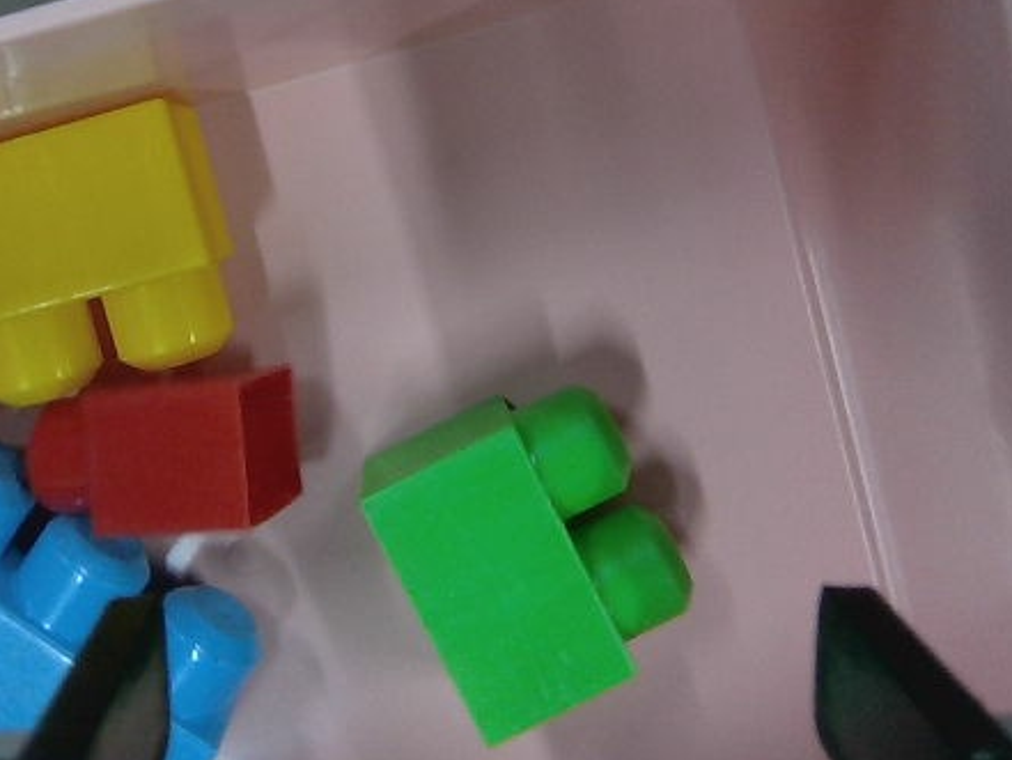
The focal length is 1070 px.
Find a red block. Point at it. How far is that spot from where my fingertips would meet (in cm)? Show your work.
Where the fingertips would meet: pixel (484, 614), depth ≈ 16.0 cm
Red block: pixel (150, 453), depth ≈ 23.6 cm
Ahead = object depth - fingertip depth = 23.6 - 16.0 = 7.6 cm
Right of the fingertips ≈ -6.8 cm
Down from the fingertips ≈ -0.8 cm
Distance = √(ahead² + right² + down²) = √(7.6² + (-6.8)² + (-0.8)²) = 10.2 cm
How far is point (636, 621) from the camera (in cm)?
23.9
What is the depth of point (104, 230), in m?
0.232
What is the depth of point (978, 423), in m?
0.199
